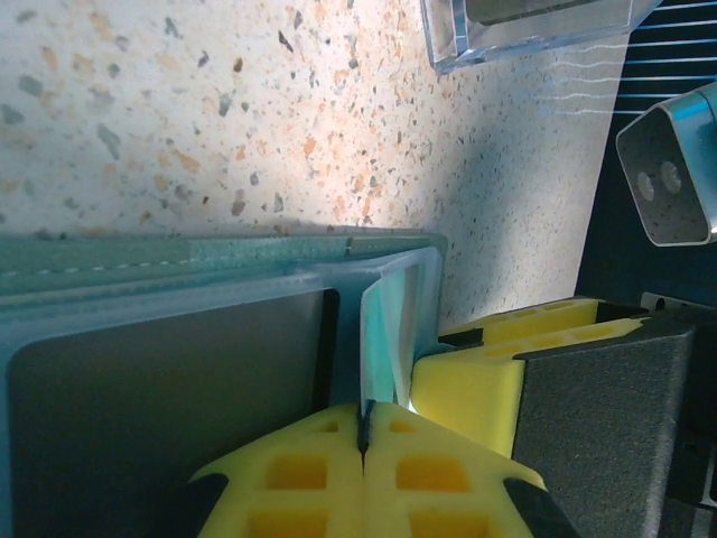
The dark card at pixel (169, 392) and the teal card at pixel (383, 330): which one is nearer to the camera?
The dark card is in front.
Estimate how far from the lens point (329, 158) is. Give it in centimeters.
Point (329, 158) sits about 9.4 cm away.
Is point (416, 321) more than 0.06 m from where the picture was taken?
yes
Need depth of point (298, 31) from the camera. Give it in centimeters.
It's 7.9 cm away.
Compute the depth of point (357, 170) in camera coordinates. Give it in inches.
Estimated at 4.1 in.
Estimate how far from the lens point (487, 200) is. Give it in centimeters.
About 18.4 cm.
